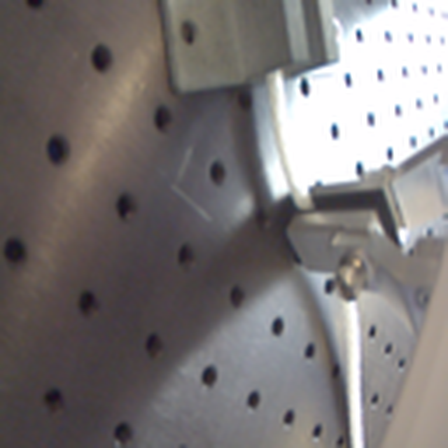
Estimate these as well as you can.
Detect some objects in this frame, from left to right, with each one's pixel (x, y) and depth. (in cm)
1. grey metal bracket: [211, 43], 12.0 cm
2. metal rod: [274, 82], 12.7 cm
3. metal rod: [355, 386], 16.9 cm

